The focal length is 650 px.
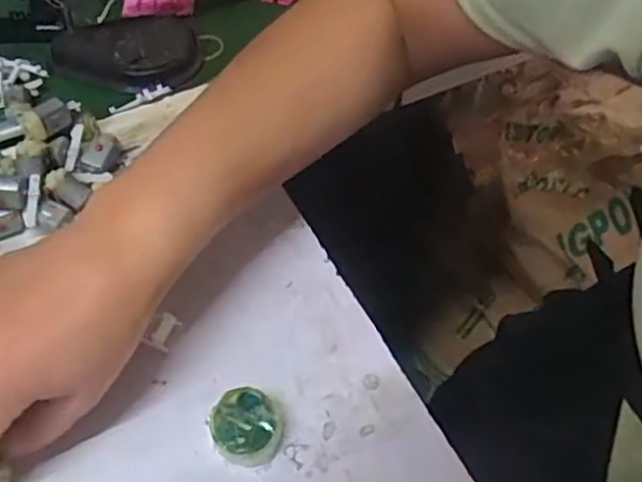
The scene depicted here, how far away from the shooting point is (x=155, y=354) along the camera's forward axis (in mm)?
340

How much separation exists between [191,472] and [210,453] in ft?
0.041

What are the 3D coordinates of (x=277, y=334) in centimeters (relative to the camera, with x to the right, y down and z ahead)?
(-2.6, 5.0, 35.4)

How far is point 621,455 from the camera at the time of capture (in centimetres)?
37.5

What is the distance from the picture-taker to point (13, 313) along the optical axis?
10.00 inches

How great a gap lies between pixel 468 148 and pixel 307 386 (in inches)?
19.46

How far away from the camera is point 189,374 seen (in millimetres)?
336

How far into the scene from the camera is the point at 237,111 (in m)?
0.316

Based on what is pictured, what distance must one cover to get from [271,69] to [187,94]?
13.0 centimetres

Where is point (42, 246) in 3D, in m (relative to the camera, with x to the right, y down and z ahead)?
(-0.128, 0.003, 0.283)

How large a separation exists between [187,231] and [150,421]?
10.2 centimetres

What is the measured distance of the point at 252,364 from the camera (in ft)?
1.123

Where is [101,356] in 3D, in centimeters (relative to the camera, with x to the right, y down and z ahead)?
(-9.5, 4.9, 27.1)

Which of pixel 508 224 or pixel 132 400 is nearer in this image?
pixel 132 400

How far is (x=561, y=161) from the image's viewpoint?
2.773ft

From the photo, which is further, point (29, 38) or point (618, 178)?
point (618, 178)

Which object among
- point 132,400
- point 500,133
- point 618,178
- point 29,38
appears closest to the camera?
point 132,400

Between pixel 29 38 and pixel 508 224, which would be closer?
pixel 29 38

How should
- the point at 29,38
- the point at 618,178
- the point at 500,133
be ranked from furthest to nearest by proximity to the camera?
1. the point at 618,178
2. the point at 500,133
3. the point at 29,38

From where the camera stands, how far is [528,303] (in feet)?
3.328

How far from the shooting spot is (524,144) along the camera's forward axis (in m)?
0.790

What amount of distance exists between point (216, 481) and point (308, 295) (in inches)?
4.38

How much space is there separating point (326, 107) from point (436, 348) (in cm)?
77.7
